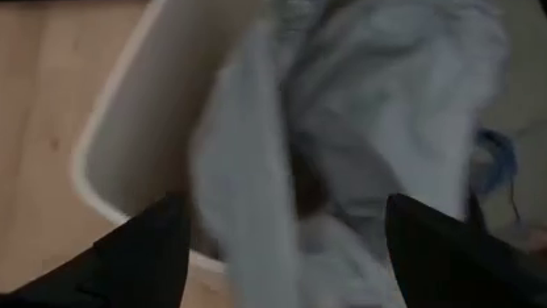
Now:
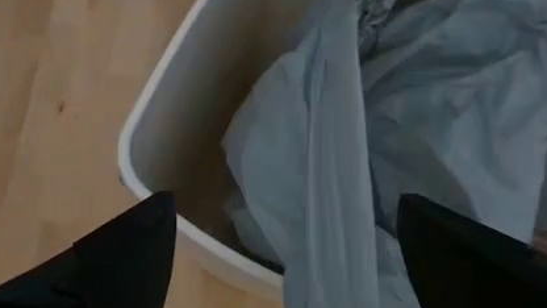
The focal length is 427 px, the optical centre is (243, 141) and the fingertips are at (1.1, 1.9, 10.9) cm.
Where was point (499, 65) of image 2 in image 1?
[423, 51]
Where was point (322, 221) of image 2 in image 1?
[250, 211]
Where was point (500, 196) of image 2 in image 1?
[426, 171]
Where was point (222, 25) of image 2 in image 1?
[172, 48]
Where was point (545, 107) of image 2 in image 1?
[464, 83]
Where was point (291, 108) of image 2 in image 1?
[227, 113]
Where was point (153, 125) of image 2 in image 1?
[109, 145]
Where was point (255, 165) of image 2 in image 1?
[206, 170]
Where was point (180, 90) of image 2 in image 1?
[135, 111]
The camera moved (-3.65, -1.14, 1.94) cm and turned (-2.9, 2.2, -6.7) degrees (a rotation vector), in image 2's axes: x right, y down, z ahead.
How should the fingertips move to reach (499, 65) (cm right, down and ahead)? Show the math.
In image 1: (423, 51)
Lens distortion: small
With the camera's turn undone = (423, 51) rotated by (2.9, -2.2, 6.7) degrees = (416, 51)
Parallax in x = 416 − 499 = -83 px
Pixels from centre = 416 − 243 = 173 px
Depth = (focal length × move right − pixels from centre × move ahead) / parallax = (427 × (-3.65) − 173 × 1.94) / (-83) = (-1558.55 − 335.62) / (-83) = -1894.17 / (-83) = 22.8 cm
Right of the camera ≈ 13.8 cm
Down from the camera ≈ -4.1 cm
From the fingertips = (right, down, depth) − fingertips = (13.8, -4.1, 22.8) − (1.1, 1.9, 10.9) = (12.7, -6.0, 11.9) cm
Between the fingers? no
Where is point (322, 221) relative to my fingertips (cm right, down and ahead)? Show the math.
In image 1: (250, 211)
Lens distortion: small
With the camera's turn undone = (250, 211) rotated by (2.9, -2.2, 6.7) degrees = (227, 188)
Parallax in x = 227 − 322 = -95 px
Pixels from centre = 227 − 243 = -16 px
Depth = (focal length × move right − pixels from centre × move ahead) / parallax = (427 × (-3.65) − (-16) × 1.94) / (-95) = (-1558.55 − (-31.04)) / (-95) = -1527.51 / (-95) = 16.1 cm
Right of the camera = (x − centre x) × depth / focal length = (322 − 243) × 16.1 / 427 = 3.0 cm
Down from the camera = (y − centre y) × depth / focal length = (221 − 141) × 16.1 / 427 = 3.0 cm
From the fingertips = (right, down, depth) − fingertips = (3.0, 3.0, 16.1) − (1.1, 1.9, 10.9) = (1.9, 1.1, 5.2) cm
Between the fingers? no
